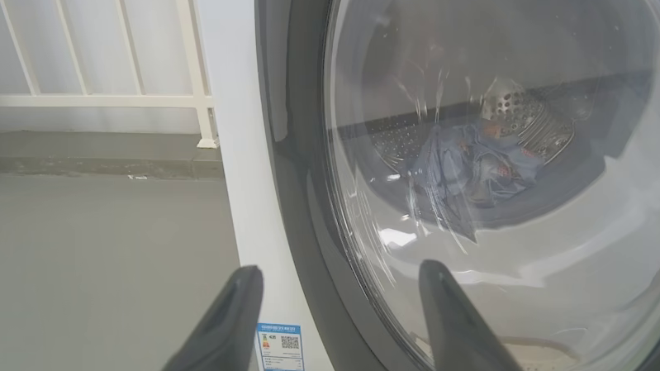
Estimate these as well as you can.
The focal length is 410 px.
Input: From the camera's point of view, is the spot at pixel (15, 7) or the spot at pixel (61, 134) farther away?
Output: the spot at pixel (61, 134)
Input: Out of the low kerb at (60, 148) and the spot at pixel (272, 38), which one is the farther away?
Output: the low kerb at (60, 148)
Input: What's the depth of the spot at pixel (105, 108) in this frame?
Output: roughly 4.5 ft
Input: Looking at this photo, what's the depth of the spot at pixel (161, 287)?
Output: roughly 2.9 ft
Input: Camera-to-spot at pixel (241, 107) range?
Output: roughly 1.5 ft
